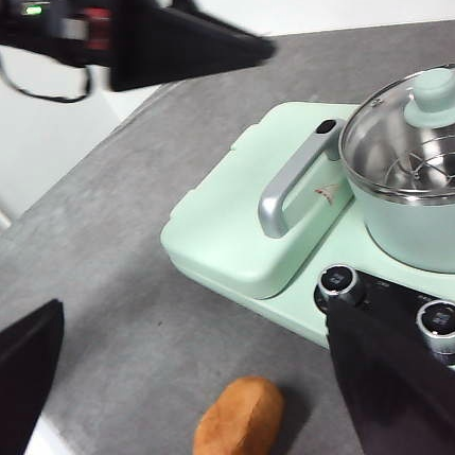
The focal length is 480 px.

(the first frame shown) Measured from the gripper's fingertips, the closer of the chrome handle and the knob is the knob.
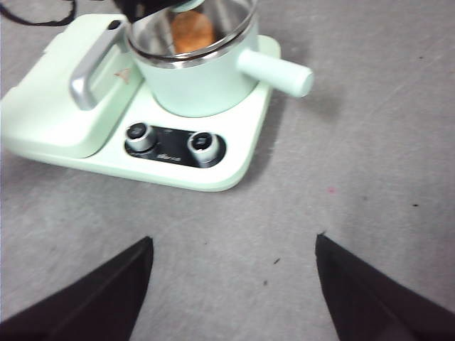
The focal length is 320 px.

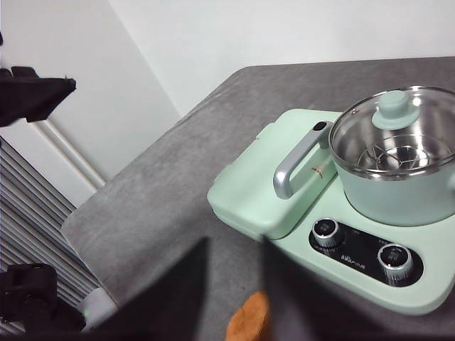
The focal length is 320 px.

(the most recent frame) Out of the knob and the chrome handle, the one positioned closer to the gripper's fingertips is the knob.
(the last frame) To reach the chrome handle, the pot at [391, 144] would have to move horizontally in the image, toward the left.
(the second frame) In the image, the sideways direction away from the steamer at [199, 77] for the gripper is right.
